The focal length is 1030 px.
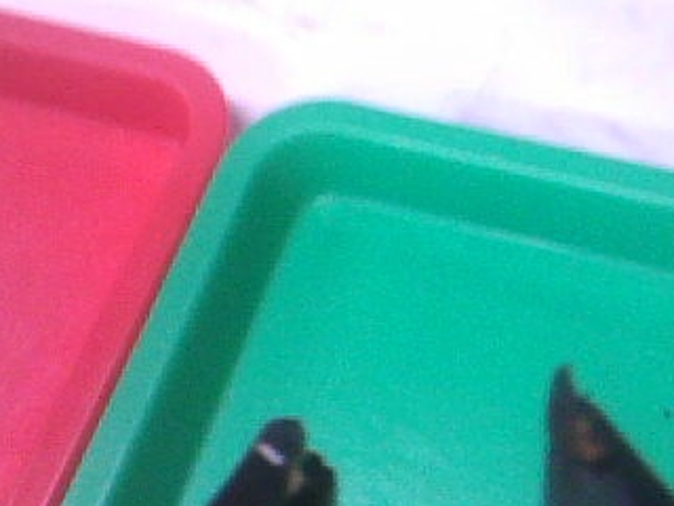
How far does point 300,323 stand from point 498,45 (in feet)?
0.441

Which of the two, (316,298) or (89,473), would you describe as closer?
(89,473)

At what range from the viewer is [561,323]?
0.341 m

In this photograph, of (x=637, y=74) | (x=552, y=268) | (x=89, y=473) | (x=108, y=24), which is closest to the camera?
(x=89, y=473)

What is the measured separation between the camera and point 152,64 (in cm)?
38.4

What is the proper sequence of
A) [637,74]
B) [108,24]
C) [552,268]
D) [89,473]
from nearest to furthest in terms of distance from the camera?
[89,473] < [552,268] < [637,74] < [108,24]

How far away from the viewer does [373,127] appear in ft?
1.159

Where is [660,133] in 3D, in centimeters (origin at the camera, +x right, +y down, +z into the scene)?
(11.7, -4.3, 36.6)

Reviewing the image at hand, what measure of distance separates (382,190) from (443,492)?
0.348 ft

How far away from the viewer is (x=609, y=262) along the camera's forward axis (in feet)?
1.135

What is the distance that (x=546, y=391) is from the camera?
333 millimetres

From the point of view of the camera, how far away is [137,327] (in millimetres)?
341

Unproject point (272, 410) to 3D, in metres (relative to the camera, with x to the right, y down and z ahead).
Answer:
(-0.021, 0.052, 0.348)

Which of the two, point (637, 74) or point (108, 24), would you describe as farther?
point (108, 24)

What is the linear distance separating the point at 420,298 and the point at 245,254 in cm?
6.2

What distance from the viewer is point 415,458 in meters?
0.333

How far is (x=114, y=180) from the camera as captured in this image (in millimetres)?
402

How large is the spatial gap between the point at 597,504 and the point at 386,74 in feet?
1.069

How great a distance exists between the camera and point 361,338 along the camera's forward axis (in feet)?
1.158

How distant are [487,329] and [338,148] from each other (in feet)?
0.266

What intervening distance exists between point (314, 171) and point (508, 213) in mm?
70

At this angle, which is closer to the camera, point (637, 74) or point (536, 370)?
point (536, 370)

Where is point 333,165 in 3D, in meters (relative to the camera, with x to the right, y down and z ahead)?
(-0.001, -0.031, 0.366)
